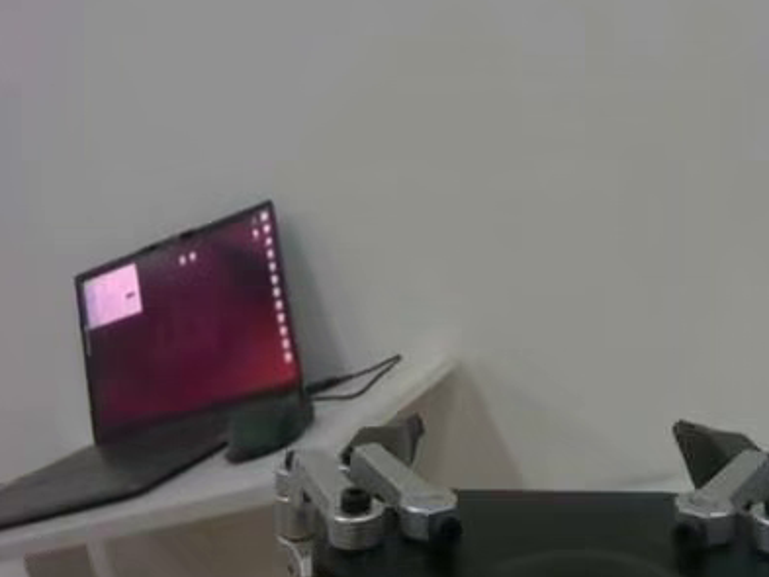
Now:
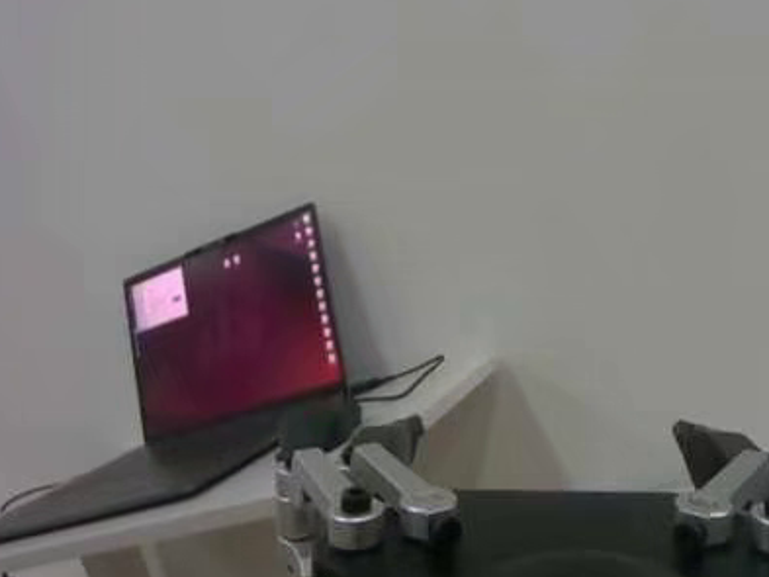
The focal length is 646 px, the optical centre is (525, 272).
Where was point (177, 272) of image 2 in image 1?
[130, 269]
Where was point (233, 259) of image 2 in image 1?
[189, 256]
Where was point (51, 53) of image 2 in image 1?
[1, 41]
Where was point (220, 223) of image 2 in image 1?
[176, 221]
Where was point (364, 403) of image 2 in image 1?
[318, 402]
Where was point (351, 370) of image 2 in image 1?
[308, 369]
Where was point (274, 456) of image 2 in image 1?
[226, 455]
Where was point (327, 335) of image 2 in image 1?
[283, 334]
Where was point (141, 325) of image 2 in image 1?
[93, 322]
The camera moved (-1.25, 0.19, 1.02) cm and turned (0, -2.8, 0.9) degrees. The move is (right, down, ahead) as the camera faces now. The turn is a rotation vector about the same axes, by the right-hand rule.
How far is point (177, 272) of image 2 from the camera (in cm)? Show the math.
In image 1: (130, 269)
Lens distortion: small
Without the rotation = (130, 269) rotated by (0, 2.8, -0.9) degrees = (172, 275)
Shift in x = 172 - 177 = -5 px, too small to triangulate
Depth ≈ 93.0 cm
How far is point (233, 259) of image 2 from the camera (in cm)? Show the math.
In image 1: (189, 256)
Lens distortion: small
Without the rotation = (189, 256) rotated by (0, 2.8, -0.9) degrees = (228, 261)
Shift in x = 228 - 233 = -5 px, too small to triangulate
Depth ≈ 88.5 cm
